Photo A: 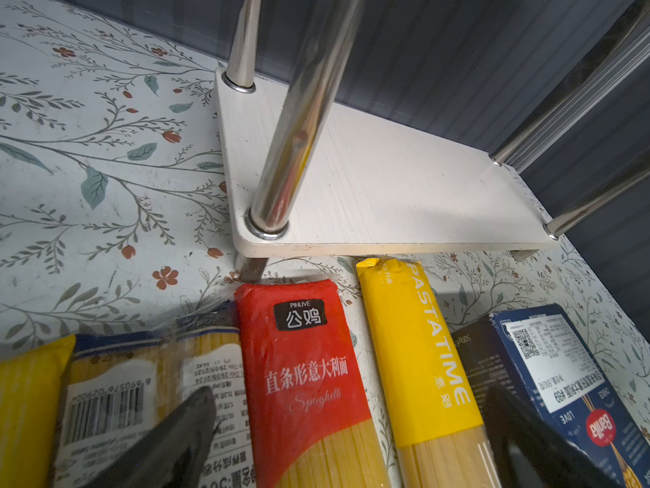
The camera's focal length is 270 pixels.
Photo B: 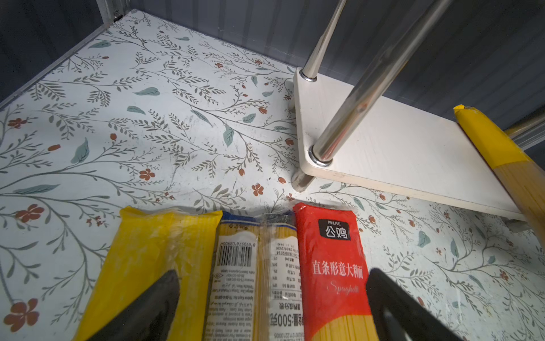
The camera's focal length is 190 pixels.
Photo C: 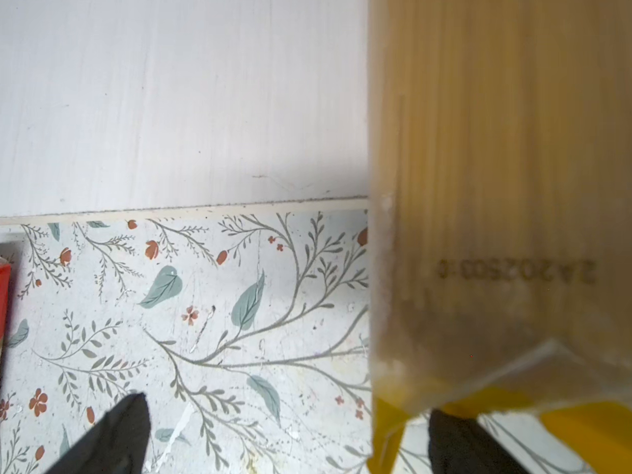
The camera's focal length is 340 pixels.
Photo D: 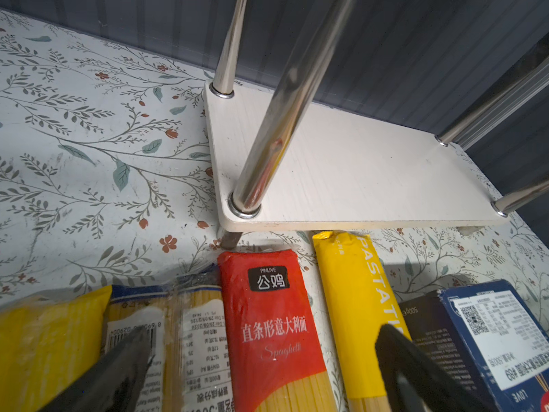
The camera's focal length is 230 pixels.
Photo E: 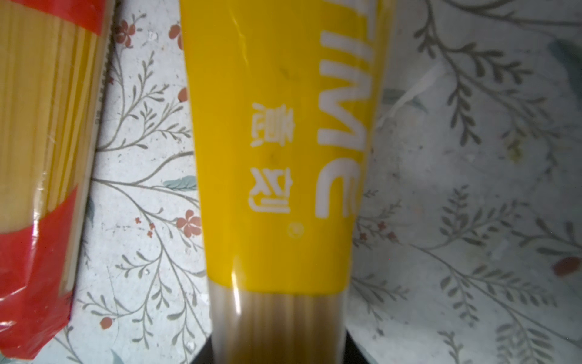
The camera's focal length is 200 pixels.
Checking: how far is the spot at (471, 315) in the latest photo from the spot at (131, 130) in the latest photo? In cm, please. I'd say 19.8 centimetres.
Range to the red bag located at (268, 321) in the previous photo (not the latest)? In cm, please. Approximately 19.0 centimetres.
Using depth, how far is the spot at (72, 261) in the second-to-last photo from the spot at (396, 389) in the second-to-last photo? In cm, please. That's roughly 23.2 centimetres.
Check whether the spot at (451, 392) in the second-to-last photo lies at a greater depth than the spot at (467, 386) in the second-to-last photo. Nope
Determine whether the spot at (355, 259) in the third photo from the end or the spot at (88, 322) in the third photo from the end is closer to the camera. The spot at (355, 259) in the third photo from the end is in front.
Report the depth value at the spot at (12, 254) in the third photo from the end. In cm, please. Somewhere near 25.1 centimetres.
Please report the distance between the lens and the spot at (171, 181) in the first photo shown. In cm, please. Maybe 26.2 centimetres.
